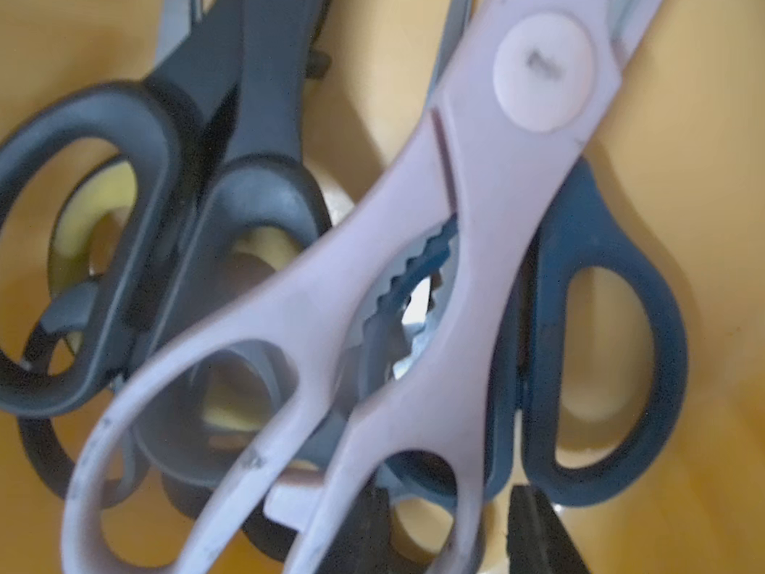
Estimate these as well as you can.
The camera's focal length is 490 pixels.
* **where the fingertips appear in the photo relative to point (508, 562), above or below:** above
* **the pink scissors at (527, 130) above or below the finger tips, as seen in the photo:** above
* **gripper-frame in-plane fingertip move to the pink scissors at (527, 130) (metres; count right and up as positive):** (0.011, 0.064)
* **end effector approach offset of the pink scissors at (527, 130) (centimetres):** 1.4
